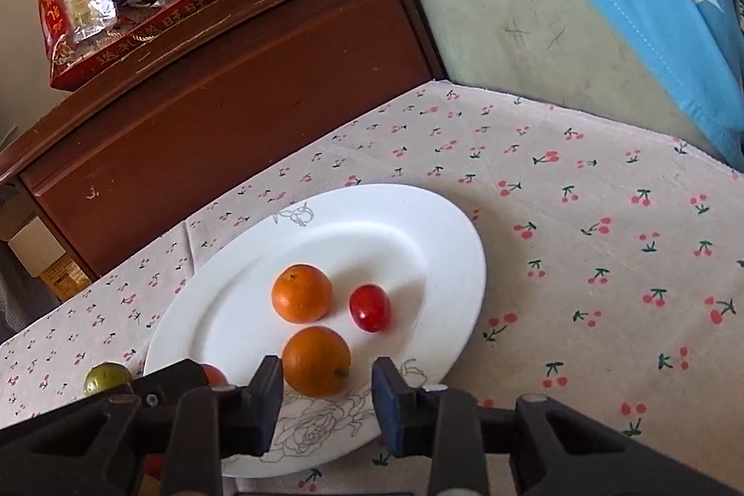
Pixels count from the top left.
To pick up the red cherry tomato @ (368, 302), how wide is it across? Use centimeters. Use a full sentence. In reality, the red cherry tomato @ (368, 302) is 1.9cm wide.
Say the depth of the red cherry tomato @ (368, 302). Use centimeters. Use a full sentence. From where the picture was taken, the red cherry tomato @ (368, 302) is about 21.4cm away.
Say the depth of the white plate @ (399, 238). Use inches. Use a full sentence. From where the picture was taken, the white plate @ (399, 238) is about 10.4in away.
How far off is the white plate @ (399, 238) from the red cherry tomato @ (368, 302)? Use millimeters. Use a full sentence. The distance of the red cherry tomato @ (368, 302) from the white plate @ (399, 238) is about 63mm.
